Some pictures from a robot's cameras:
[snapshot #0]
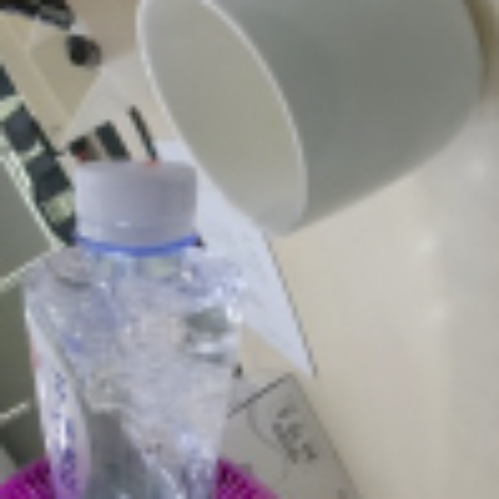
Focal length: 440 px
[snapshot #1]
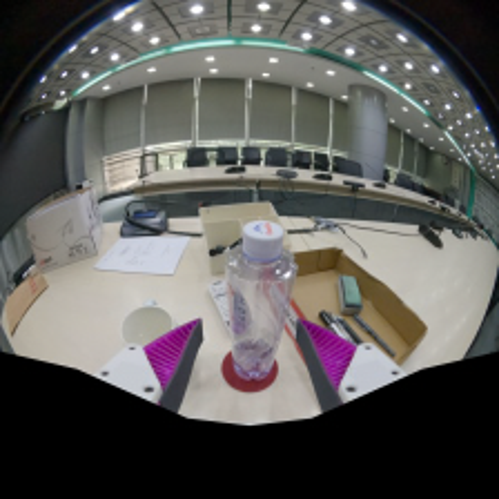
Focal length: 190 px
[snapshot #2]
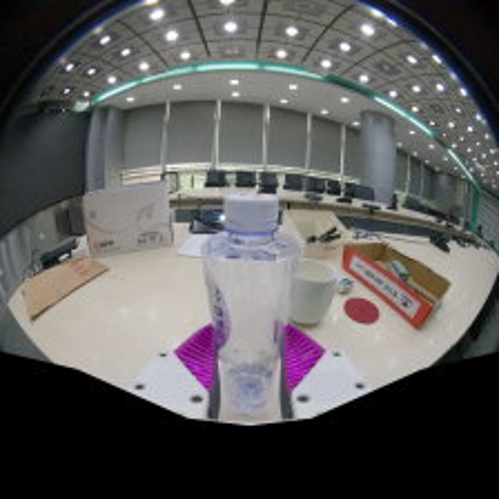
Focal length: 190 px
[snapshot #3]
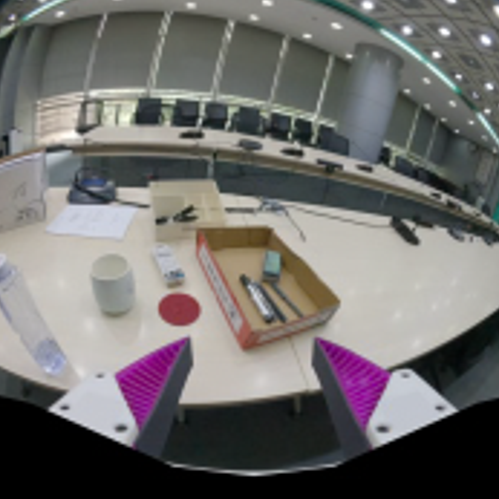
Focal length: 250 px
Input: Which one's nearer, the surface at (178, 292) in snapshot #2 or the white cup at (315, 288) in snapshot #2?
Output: the white cup at (315, 288) in snapshot #2
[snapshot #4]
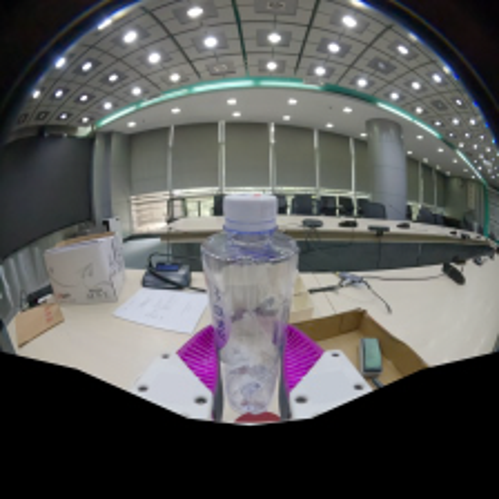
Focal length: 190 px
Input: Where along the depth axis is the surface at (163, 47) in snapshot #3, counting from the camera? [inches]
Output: 138.0 in
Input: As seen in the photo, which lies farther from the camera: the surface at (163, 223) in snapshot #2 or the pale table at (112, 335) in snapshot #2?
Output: the surface at (163, 223) in snapshot #2
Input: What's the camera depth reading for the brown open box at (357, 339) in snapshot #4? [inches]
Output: 15.3 in
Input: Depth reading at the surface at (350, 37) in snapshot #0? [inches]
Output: 3.7 in
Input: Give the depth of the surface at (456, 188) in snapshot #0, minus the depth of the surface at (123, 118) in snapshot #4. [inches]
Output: -101.0 in
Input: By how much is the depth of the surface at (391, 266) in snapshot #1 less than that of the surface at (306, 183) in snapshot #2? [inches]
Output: 180.9 in
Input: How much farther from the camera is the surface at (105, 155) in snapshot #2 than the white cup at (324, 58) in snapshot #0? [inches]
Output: 118.4 in
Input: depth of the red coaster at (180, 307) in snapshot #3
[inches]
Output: 20.1 in
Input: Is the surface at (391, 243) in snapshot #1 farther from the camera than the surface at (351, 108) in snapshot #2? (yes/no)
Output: no
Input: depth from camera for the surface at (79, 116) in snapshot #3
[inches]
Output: 138.6 in
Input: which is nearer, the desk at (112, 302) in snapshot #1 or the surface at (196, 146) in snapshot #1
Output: the desk at (112, 302) in snapshot #1
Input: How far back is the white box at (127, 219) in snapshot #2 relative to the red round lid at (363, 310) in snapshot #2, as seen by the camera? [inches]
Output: 6.8 in
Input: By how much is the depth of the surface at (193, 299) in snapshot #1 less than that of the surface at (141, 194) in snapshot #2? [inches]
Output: 5.0 in
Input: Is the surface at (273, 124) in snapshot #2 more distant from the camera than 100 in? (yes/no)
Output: yes
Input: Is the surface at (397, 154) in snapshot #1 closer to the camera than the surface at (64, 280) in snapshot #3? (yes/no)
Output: no
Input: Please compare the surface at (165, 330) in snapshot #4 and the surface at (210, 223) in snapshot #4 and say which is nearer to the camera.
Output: the surface at (165, 330) in snapshot #4
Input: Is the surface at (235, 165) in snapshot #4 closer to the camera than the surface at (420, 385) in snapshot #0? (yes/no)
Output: no
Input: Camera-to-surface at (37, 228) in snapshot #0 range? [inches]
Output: 184.2 in
